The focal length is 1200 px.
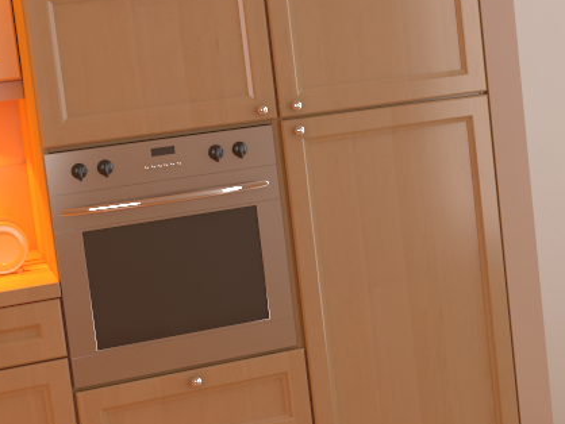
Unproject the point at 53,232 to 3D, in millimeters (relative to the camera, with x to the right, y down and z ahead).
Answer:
(-558, 50, 2969)

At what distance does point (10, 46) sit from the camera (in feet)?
10.3

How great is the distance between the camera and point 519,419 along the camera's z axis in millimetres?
3375

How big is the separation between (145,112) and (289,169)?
1.32 feet

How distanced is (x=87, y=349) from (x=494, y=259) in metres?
1.12

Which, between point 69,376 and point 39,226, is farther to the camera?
point 39,226

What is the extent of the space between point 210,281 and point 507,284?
33.2 inches

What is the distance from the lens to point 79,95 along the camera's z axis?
2.94 meters

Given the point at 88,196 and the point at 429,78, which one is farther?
the point at 429,78

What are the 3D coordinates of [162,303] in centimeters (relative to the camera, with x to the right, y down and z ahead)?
(-30, 23, 305)

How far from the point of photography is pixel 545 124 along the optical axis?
13.0ft

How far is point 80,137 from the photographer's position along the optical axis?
294cm

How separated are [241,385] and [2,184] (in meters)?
0.94

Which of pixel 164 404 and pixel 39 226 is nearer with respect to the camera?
pixel 164 404

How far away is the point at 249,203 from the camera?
3.08 metres

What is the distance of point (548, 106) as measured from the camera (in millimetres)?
3960

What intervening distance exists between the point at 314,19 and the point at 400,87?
30 centimetres

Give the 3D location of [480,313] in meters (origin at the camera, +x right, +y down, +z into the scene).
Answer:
(0.55, 0.28, 3.31)

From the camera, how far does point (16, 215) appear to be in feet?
11.5

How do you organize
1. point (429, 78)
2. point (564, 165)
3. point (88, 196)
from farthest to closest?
point (564, 165)
point (429, 78)
point (88, 196)

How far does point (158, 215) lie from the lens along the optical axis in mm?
3021

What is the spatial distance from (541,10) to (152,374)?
1813mm

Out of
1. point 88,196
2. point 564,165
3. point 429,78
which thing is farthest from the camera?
point 564,165
